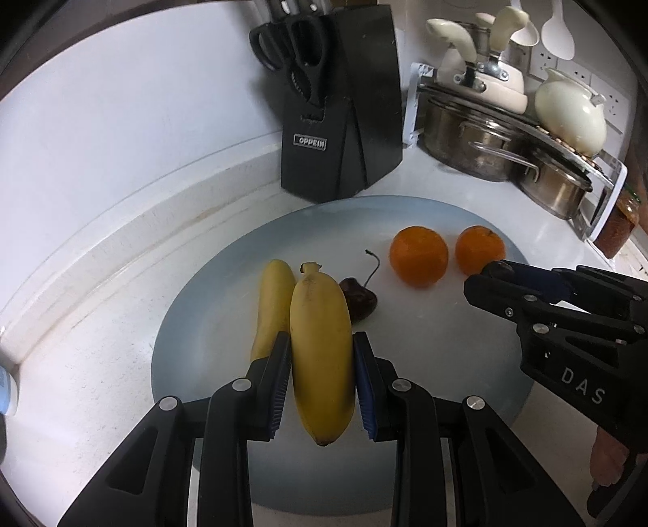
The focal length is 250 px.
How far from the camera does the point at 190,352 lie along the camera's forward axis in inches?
5.48

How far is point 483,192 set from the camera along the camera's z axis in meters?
0.31

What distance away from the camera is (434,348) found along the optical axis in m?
0.15

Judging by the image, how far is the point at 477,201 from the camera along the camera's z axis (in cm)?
28.9

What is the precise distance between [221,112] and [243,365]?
9.76 inches

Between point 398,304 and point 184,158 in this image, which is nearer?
point 398,304

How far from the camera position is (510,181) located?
35.7 centimetres

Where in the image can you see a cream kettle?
[571,112]

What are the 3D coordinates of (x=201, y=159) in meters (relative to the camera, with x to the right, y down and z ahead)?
(-0.132, -0.127, 0.231)

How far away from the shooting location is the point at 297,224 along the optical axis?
0.21 meters

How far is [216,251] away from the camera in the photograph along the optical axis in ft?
0.73

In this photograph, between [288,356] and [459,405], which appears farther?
[288,356]

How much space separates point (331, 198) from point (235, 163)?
0.12 m

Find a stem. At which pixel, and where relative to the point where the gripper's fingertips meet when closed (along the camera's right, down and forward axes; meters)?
(377, 267), offset (0.046, -0.041, 0.066)

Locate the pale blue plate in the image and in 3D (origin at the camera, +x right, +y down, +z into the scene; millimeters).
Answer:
(195,349), at (-82, 48, 142)

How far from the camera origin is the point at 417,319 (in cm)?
16.5

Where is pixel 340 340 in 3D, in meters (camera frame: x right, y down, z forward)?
(0.009, 0.029, 0.107)

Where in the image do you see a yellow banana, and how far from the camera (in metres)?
(322, 357), 0.100 metres

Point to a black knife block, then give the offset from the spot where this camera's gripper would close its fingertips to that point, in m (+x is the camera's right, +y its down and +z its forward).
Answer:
(344,118), offset (0.022, -0.176, 0.061)

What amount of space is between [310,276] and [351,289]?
31mm

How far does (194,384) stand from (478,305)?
6.87 inches

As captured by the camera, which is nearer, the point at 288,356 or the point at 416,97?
the point at 288,356
